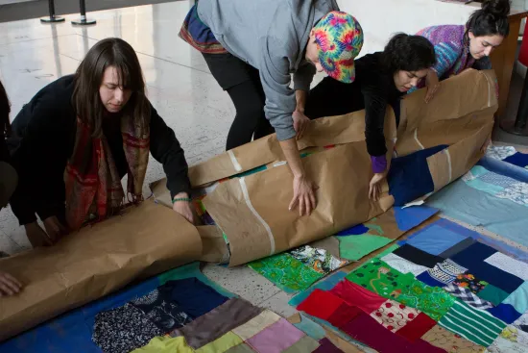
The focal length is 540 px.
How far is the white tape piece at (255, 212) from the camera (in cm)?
176.6
